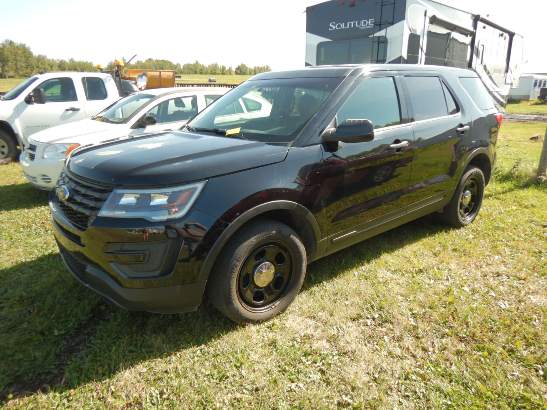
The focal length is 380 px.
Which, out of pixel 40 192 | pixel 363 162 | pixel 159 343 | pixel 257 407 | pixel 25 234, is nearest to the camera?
pixel 257 407

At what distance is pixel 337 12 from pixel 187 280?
7.97 meters

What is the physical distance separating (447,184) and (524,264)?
1.10 metres

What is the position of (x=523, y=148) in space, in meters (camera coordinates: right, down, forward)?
(6.93, -1.57, 10.42)

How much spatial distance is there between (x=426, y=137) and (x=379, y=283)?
1.50m

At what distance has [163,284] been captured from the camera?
236cm

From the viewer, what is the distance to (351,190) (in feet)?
10.2

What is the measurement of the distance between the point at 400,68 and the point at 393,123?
675 mm

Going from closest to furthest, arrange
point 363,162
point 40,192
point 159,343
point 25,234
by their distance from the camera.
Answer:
point 159,343
point 363,162
point 25,234
point 40,192

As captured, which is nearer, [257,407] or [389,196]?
[257,407]

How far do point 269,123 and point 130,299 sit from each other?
69.2 inches

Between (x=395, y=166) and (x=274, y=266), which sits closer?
(x=274, y=266)

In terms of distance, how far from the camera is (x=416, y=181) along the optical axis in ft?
12.2

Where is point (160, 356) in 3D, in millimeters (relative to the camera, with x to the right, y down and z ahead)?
(-773, 1032, 2570)

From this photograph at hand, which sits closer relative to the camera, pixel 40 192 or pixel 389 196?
pixel 389 196

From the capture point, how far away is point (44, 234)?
4.53 m

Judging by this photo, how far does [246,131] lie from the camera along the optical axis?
3.17 meters

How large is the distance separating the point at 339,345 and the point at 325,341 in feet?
0.35

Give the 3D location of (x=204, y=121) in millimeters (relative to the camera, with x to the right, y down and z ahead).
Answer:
(-660, -809, 3629)

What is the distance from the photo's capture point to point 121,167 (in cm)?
246

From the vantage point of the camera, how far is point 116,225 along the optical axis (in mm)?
2277

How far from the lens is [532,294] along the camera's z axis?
330 cm

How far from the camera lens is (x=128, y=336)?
107 inches
